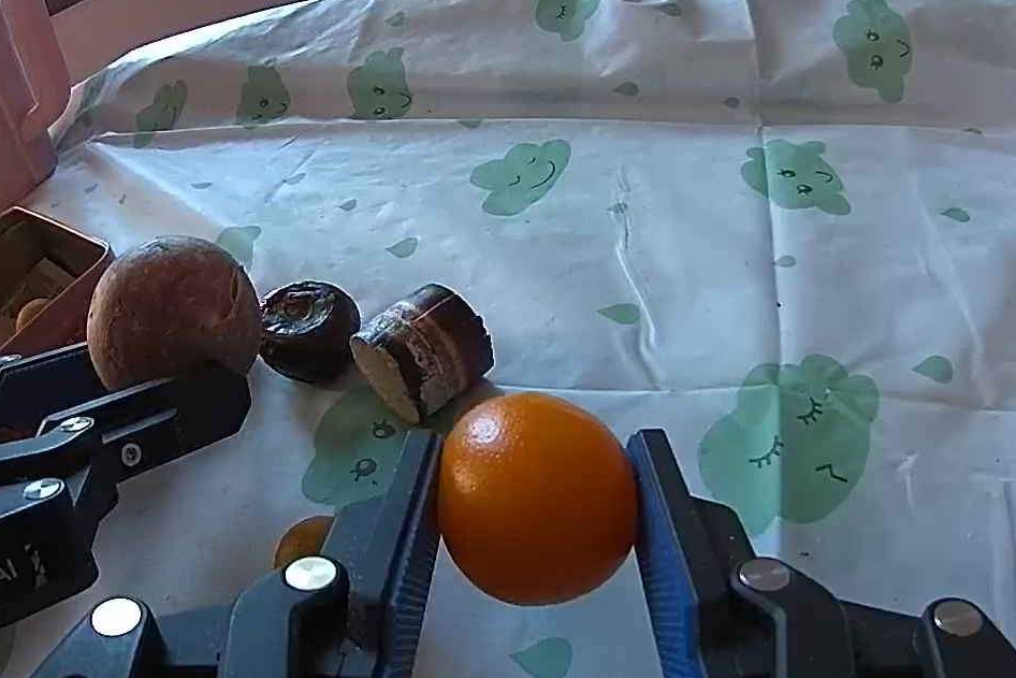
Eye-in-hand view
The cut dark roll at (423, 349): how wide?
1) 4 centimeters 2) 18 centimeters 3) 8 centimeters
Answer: 1
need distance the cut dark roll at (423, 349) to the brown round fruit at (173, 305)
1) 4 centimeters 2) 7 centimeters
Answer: 2
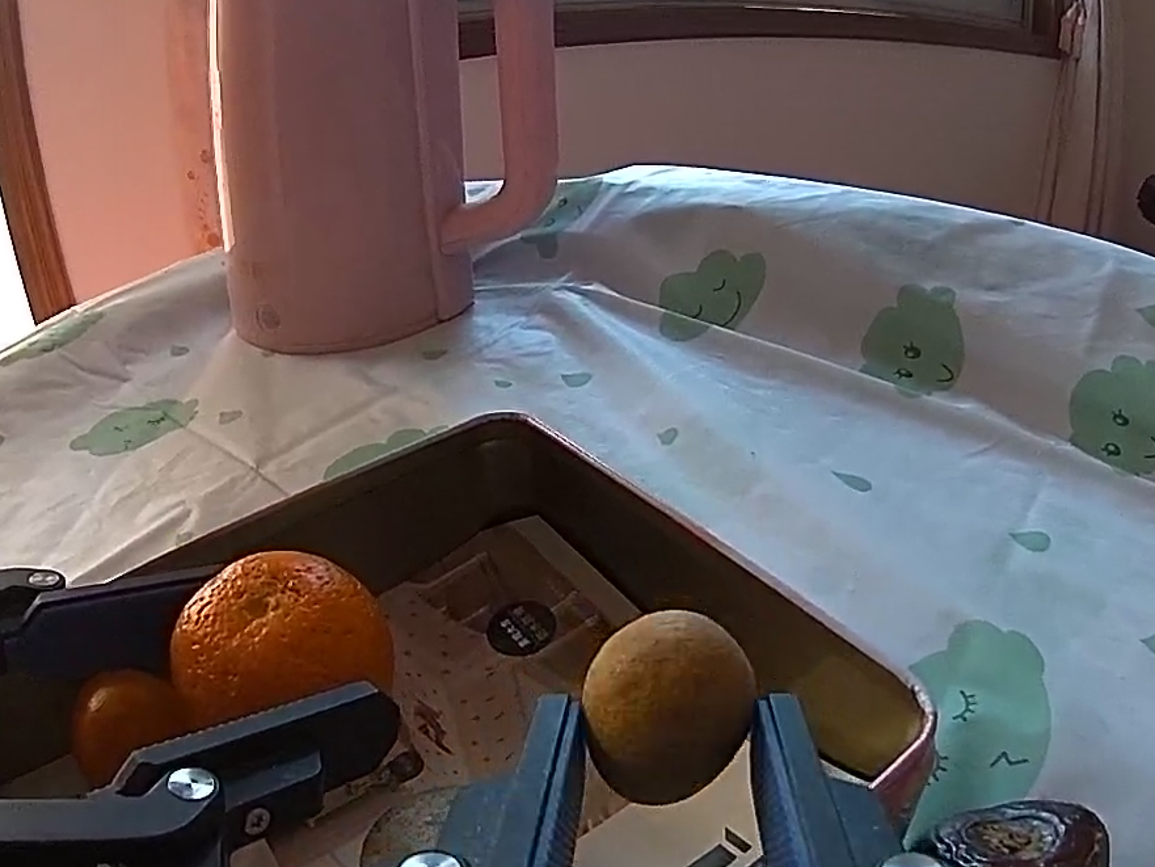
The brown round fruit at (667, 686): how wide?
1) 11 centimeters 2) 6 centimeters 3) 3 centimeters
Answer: 3
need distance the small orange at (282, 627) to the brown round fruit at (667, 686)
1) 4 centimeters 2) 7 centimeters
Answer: 2
